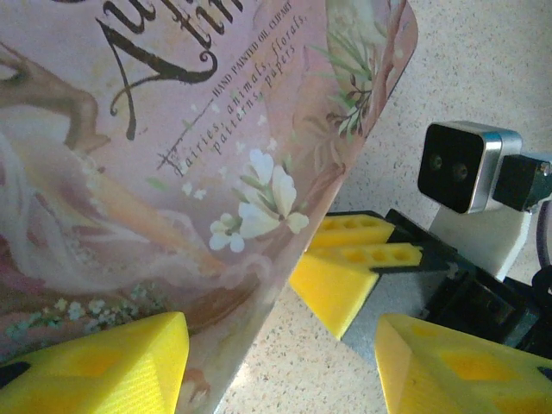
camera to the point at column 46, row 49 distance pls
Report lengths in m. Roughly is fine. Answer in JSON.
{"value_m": 0.08}
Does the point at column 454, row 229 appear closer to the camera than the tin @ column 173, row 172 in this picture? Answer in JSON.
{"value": false}
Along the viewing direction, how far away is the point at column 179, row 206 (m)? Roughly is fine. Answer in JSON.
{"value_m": 0.10}
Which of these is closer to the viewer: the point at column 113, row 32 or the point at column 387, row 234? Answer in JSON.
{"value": "point at column 113, row 32"}
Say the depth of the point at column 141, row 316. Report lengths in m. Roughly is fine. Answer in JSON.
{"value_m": 0.09}
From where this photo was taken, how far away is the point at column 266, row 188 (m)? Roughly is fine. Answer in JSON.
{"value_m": 0.11}
